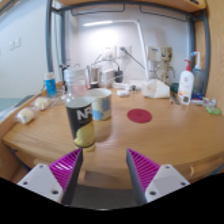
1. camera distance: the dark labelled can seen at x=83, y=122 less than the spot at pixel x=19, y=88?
yes
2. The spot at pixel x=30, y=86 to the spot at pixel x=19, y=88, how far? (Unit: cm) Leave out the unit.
17.4
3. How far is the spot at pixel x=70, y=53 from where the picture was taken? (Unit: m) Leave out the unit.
0.680
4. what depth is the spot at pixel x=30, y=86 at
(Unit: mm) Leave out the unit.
839
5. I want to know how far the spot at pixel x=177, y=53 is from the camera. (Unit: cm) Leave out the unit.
60.6
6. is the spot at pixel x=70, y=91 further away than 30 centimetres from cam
no
